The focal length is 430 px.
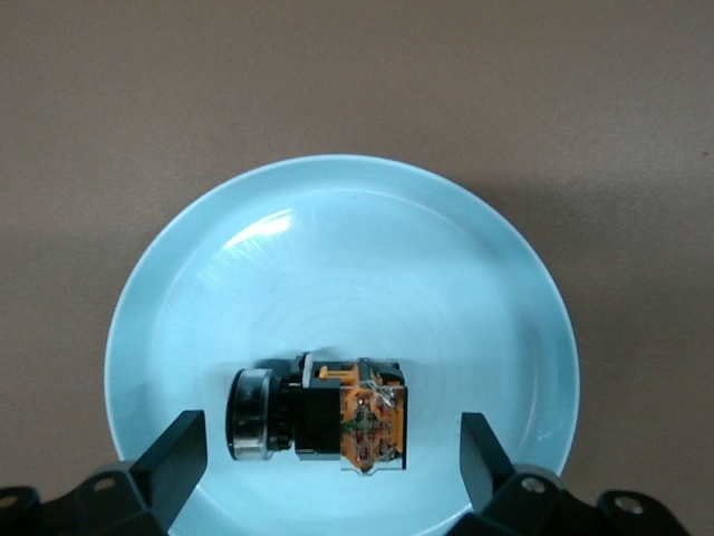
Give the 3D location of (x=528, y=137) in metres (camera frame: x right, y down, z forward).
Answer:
(0.068, -0.054, 0.174)

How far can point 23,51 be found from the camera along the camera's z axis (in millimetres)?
172

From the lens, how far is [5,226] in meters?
0.18

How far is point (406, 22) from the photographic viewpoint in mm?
169

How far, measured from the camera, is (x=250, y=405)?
0.16 meters

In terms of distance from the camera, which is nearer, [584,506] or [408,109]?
[584,506]

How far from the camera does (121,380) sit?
17.0 cm

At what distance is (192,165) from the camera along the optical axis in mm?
177

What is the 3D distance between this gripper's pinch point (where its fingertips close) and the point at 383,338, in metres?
0.04

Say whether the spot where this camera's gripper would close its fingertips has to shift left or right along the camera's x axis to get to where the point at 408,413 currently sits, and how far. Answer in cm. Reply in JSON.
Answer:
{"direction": "right", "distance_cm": 3.1}

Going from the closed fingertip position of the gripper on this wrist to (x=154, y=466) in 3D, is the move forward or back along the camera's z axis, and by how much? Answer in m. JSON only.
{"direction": "back", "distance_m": 0.050}

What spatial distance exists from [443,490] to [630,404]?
0.09 metres

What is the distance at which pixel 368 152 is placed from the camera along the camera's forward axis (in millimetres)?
176

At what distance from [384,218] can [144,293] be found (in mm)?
97

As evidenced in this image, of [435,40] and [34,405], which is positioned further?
[34,405]

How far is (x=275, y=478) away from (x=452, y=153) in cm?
15.8

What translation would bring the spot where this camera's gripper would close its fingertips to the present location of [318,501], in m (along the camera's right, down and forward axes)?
(-0.008, 0.039, 0.026)

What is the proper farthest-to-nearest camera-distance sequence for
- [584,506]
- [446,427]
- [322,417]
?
[446,427] → [322,417] → [584,506]

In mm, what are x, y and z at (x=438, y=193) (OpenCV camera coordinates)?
(29, -30, 162)

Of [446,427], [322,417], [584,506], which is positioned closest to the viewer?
[584,506]

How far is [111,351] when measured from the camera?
16.6 cm

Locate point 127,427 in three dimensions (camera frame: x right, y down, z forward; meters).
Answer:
(-0.094, 0.062, 0.173)

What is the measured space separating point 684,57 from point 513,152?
7.5 centimetres

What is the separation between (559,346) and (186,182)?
163mm

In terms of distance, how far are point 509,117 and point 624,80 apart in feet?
0.15

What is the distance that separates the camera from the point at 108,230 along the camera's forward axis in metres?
0.18
